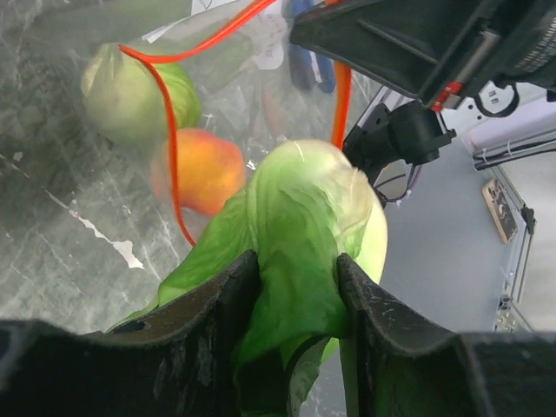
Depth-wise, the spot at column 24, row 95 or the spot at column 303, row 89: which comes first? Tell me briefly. Looks like the spot at column 24, row 95.
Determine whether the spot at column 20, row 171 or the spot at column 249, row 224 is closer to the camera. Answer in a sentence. The spot at column 249, row 224 is in front.
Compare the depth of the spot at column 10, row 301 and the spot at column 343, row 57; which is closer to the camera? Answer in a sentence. The spot at column 343, row 57 is closer.
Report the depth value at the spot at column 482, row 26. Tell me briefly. Roughly 175 millimeters.
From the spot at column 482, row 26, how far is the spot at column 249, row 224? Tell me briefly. Approximately 149 millimeters.
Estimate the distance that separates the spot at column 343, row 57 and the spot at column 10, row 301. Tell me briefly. About 338 millimeters apart.
